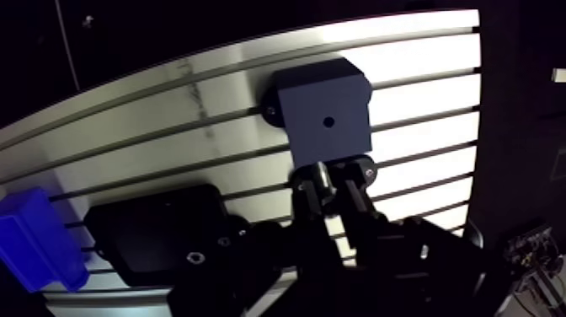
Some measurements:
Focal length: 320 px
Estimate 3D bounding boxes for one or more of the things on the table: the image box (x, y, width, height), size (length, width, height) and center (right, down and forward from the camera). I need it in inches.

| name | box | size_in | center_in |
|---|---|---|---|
| dark gray block | [275, 58, 97, 110] | [3.0, 3.0, 2.8] | [1.5, -2.0, 11.9] |

